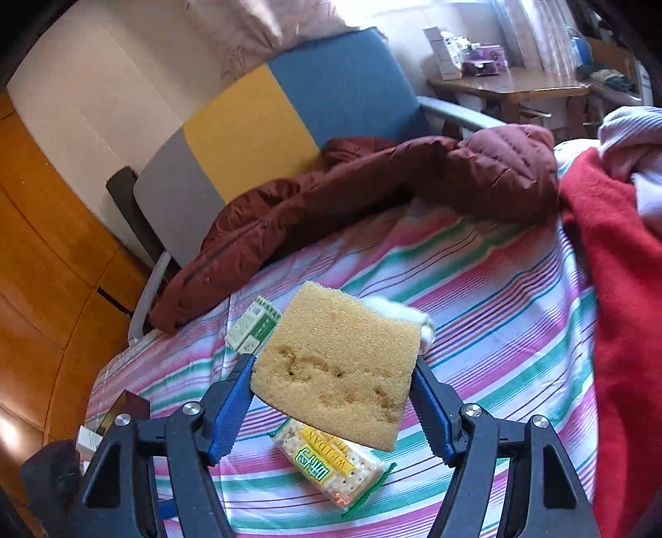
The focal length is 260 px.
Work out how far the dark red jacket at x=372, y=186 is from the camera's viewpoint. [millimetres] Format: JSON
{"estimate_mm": 288}
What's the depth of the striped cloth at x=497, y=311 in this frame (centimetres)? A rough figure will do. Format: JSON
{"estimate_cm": 19}
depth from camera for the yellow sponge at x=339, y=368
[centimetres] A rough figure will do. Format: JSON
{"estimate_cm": 10}
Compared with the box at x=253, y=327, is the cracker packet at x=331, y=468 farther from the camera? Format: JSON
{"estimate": false}
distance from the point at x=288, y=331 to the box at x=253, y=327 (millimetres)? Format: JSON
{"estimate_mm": 189}
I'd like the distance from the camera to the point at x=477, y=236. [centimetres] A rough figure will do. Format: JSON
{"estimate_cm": 25}
